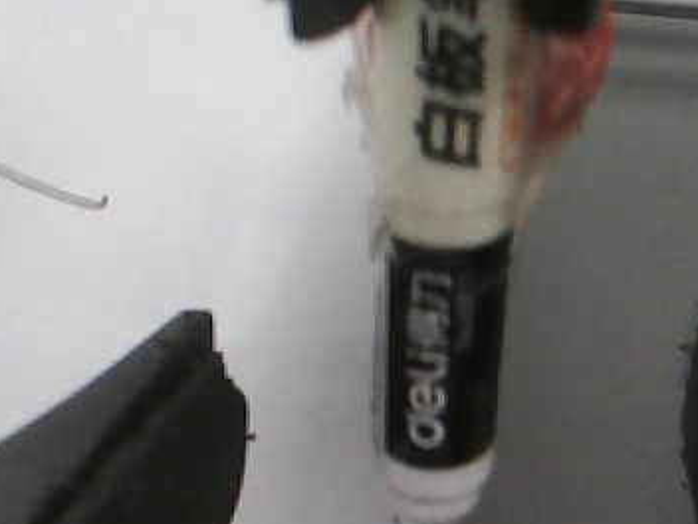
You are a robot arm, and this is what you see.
Need depth of the label at <447, 294> from the camera. Roughly 10.1 cm.
How far should the jaws open to grab the label at <447, 294>? Approximately 1.3 cm.
